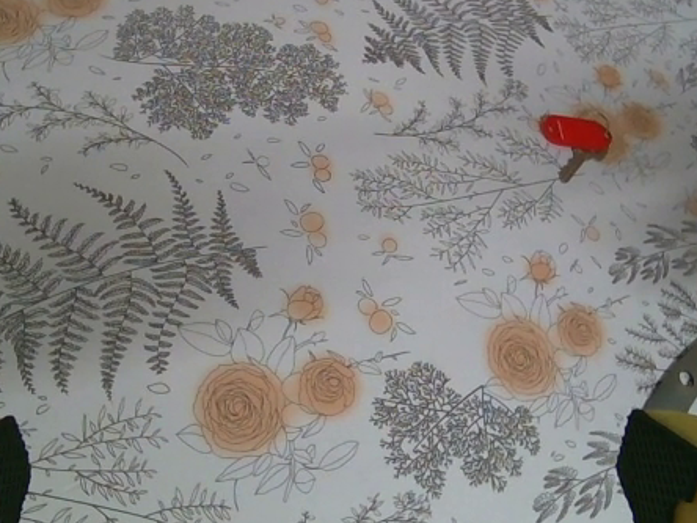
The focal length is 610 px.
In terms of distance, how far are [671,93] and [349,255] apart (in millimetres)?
293

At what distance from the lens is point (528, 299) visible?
13.37 inches

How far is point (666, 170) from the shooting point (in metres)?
0.41

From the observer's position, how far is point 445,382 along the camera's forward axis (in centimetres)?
30.6

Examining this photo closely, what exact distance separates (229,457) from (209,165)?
14.2cm

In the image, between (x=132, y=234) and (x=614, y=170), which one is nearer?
(x=132, y=234)

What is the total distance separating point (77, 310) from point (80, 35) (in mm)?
154

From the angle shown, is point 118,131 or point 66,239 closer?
point 66,239

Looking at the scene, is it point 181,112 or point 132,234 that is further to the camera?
point 181,112

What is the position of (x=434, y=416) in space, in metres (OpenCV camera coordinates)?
(0.040, 0.073, 0.297)

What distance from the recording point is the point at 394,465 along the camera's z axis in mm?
283

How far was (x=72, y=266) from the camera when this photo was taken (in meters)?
0.27

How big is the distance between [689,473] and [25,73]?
323 millimetres

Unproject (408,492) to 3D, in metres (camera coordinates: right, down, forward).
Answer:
(0.026, 0.102, 0.280)

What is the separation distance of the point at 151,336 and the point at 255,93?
0.484ft

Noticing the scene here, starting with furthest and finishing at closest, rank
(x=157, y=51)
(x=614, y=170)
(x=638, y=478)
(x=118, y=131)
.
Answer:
(x=614, y=170) > (x=157, y=51) > (x=118, y=131) > (x=638, y=478)

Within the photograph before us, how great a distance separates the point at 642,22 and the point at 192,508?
462 millimetres

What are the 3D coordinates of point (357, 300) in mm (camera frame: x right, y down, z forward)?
(4, 19, 307)

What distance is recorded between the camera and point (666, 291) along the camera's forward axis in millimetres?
373

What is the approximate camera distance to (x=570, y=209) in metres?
0.37

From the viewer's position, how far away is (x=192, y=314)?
0.28m

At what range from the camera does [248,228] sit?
303 mm

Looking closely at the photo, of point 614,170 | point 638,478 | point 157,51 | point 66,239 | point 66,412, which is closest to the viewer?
point 638,478
